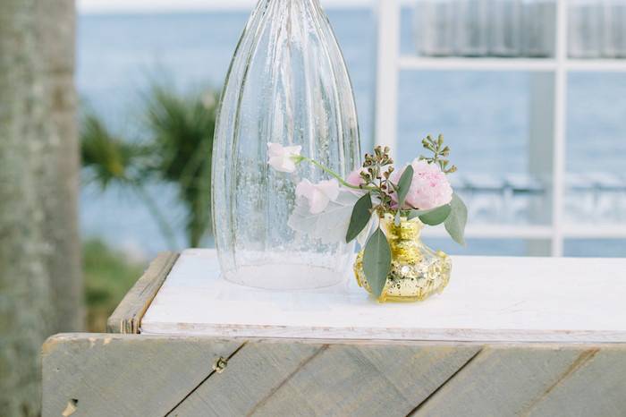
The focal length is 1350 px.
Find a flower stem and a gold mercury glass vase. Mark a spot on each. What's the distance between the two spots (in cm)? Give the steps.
Flower stem: pixel (335, 174), depth ≈ 133.6 cm
Gold mercury glass vase: pixel (409, 264), depth ≈ 133.5 cm
Offset in the image plane ≈ 11.4 cm
Depth offset = 133.6 - 133.5 = 0.1 cm
Straight-line distance = √(offset in the image plane² + depth offset²) = √(11.4² + 0.1²) = 11.4 cm
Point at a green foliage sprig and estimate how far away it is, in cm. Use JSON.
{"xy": [437, 153], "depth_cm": 135.4}
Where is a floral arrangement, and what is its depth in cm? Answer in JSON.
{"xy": [375, 201], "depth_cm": 134.6}
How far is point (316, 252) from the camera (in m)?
1.445
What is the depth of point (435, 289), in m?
1.356
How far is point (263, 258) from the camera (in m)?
1.459
